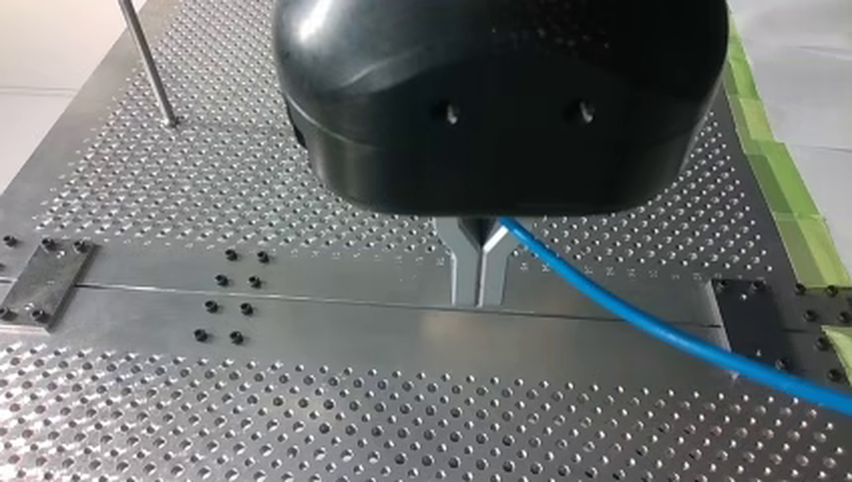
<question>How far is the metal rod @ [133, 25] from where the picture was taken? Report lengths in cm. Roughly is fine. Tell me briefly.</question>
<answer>Roughly 61 centimetres.</answer>
